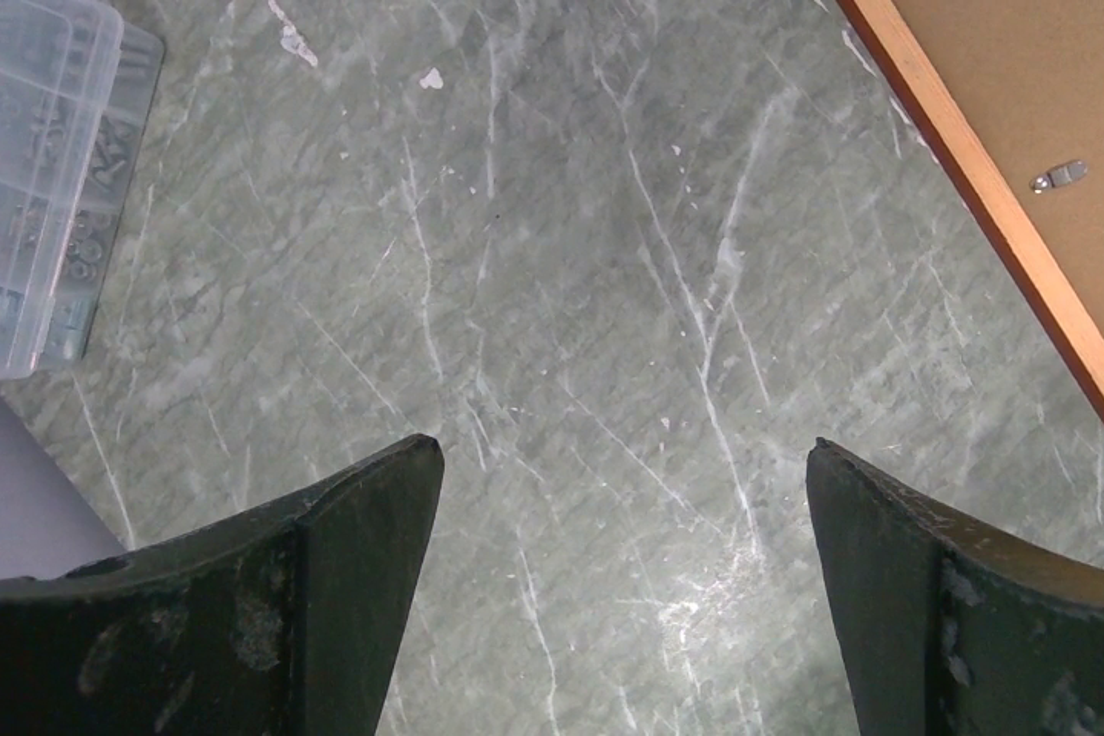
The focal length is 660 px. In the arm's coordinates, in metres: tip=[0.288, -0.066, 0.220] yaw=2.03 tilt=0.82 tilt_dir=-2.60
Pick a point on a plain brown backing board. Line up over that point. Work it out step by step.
Plain brown backing board: pixel (1101, 106)
Spot straight below the gripper: (670, 379)
Offset right in the picture ~ 0.190 m
Offset up in the picture ~ 0.126 m
Picture right, in the arm's axes = (cos(yaw), sin(yaw)) = (cos(2.03), sin(2.03)) = (-0.443, 0.896)
Picture up, in the arm's axes = (-sin(yaw), cos(yaw)) = (-0.896, -0.443)
Move = offset right * picture right + offset up * picture up = 0.190 * (-0.443, 0.896) + 0.126 * (-0.896, -0.443) = (-0.197, 0.114) m
Goal = tip + move = (0.288, -0.066) + (-0.197, 0.114) = (0.091, 0.048) m
Length of the move = sqrt((-0.197)**2 + 0.114**2) = 0.228 m
Already lined up (within 0.02 m)? 0.228 >= 0.02, so no
